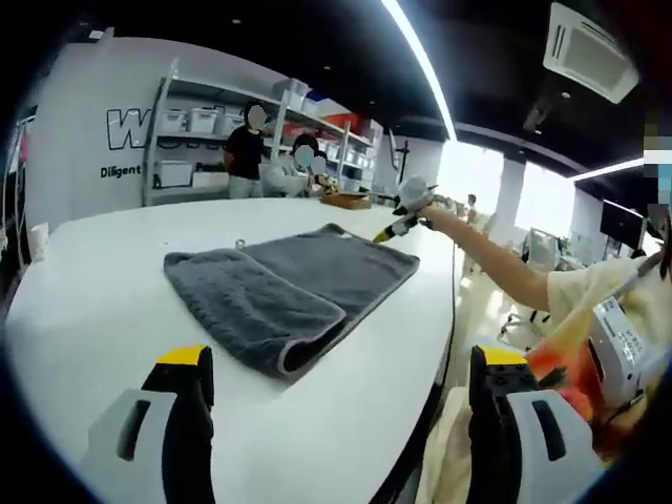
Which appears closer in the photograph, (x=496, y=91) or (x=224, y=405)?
(x=224, y=405)

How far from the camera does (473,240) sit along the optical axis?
1.411ft

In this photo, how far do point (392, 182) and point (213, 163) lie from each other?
4377 mm

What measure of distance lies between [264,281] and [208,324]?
0.441 ft

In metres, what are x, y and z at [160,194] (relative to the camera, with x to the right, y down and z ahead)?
(-1.746, -0.551, 1.579)

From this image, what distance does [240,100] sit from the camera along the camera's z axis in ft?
6.66

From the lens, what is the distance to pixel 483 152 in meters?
4.42

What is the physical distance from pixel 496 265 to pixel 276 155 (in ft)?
8.68

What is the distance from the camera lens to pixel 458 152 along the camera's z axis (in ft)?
15.78

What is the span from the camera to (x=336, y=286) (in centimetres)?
39.0

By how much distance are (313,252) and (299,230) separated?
21.0cm

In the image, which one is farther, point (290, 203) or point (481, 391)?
point (290, 203)

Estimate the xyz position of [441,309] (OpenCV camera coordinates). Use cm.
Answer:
(18.9, 10.7, 37.7)

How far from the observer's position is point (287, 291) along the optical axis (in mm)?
333

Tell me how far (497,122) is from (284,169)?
14.770 ft

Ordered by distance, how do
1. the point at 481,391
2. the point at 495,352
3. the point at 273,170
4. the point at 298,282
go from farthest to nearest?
1. the point at 273,170
2. the point at 298,282
3. the point at 495,352
4. the point at 481,391

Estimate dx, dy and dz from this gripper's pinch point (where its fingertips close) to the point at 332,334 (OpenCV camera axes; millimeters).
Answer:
(-8, 52, 140)

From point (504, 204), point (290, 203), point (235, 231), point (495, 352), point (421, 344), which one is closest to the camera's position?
point (495, 352)

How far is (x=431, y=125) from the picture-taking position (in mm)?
4660

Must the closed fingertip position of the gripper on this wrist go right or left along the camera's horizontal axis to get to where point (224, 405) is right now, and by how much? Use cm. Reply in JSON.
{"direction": "left", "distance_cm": 9.9}

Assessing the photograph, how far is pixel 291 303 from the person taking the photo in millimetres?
303

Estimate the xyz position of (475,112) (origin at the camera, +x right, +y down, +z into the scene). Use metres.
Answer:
(2.742, -2.827, 3.260)

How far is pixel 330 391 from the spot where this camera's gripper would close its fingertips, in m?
0.11

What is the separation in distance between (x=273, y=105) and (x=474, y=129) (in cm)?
446.0

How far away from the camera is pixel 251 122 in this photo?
1.77 m

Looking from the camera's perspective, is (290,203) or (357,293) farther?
(290,203)

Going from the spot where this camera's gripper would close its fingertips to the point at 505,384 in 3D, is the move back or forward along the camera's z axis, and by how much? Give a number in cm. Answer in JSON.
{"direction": "back", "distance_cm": 6.7}
